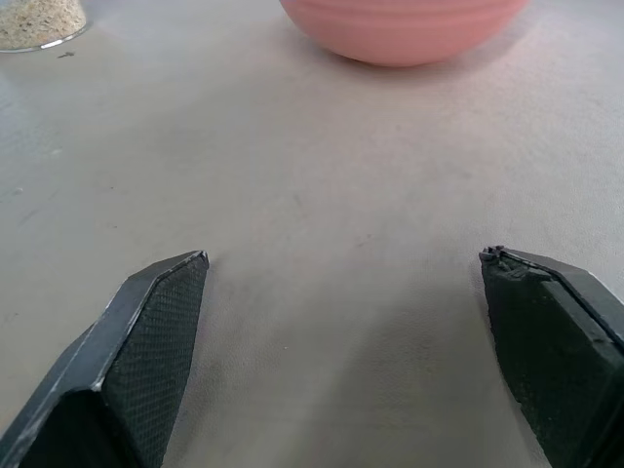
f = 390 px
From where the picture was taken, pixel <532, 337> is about 7.4 centimeters away.
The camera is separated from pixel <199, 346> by 9.4 centimeters.
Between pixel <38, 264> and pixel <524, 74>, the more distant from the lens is pixel <524, 74>.
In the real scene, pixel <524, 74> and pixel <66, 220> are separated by 19.1 centimeters, point to point.
